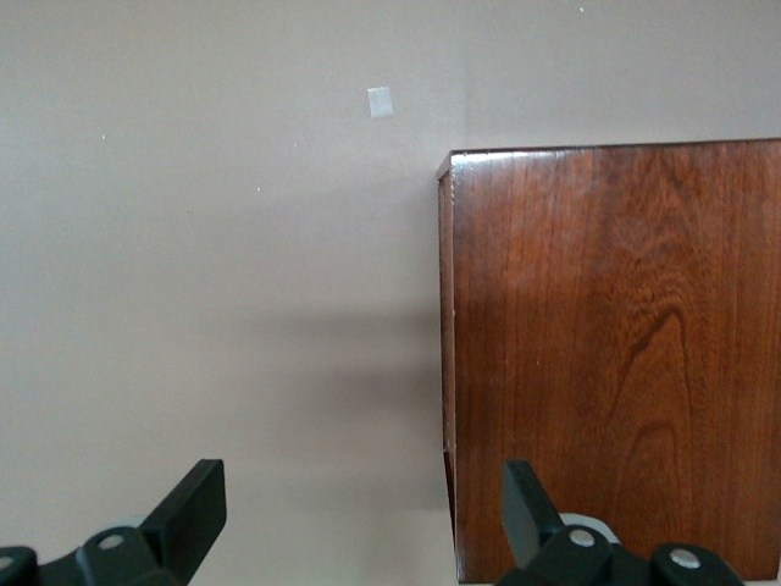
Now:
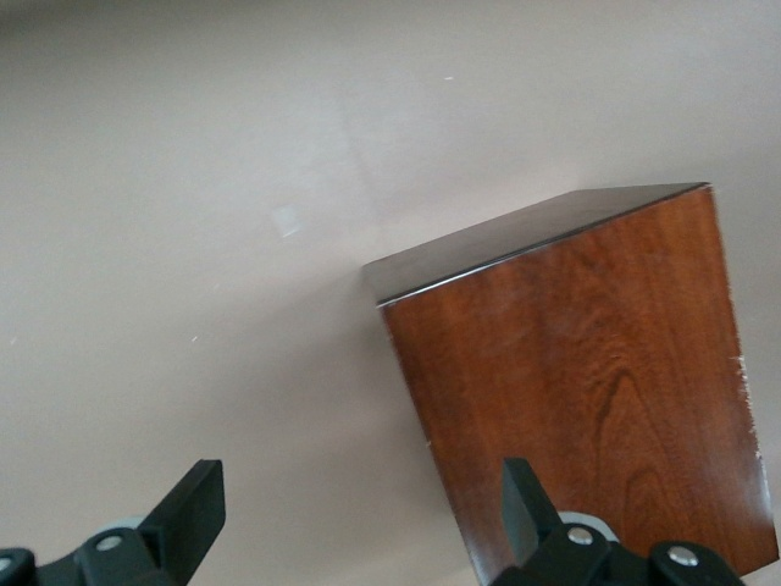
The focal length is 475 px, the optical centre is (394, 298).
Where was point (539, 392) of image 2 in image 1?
[581, 299]
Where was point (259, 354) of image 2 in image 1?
[311, 224]
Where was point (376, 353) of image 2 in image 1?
[421, 261]
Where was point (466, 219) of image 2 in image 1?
hidden
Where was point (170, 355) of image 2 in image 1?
[231, 198]
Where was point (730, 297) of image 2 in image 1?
out of view
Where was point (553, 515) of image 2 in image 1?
on the gripper
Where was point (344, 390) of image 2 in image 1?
[379, 287]
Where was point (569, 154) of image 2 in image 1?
[679, 123]
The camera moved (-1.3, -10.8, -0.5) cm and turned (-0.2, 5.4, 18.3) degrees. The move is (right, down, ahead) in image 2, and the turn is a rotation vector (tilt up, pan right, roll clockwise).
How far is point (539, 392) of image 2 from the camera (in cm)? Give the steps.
Match in image 1: (581, 299)
Lens distortion: small
With the camera's turn undone = (581, 299) rotated by (0.2, -5.4, -18.3) degrees = (523, 247)
Parallax in y = 247 - 392 = -145 px
Pixels from centre = 247 - 298 = -51 px
Depth = (focal length * move down - pixels from centre * move ahead) / parallax = (475 * (-10.8) - (-51) * (-0.5)) / (-145) = (-5130 - 25.5) / (-145) = -5155.5 / (-145) = 35.6 cm
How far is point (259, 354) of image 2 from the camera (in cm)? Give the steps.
Match in image 1: (311, 224)
Lens distortion: small
With the camera's turn undone = (311, 224) rotated by (0.2, -5.4, -18.3) degrees = (245, 258)
Parallax in y = 258 - 354 = -96 px
Pixels from centre = 258 - 298 = -40 px
Depth = (focal length * move down - pixels from centre * move ahead) / parallax = (475 * (-10.8) - (-40) * (-0.5)) / (-96) = (-5130 - 20) / (-96) = -5150 / (-96) = 53.6 cm
